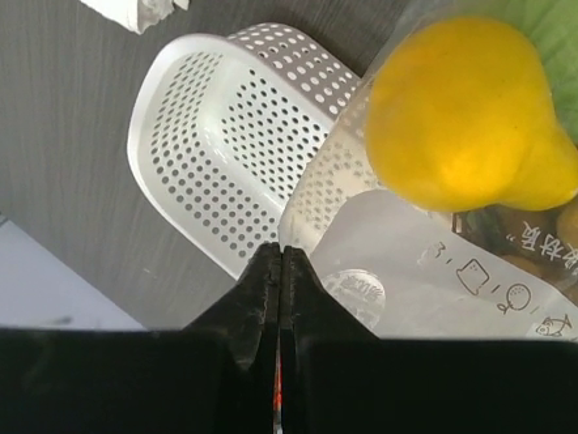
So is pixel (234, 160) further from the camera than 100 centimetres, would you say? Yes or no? no
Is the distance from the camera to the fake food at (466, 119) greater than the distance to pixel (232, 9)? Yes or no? no
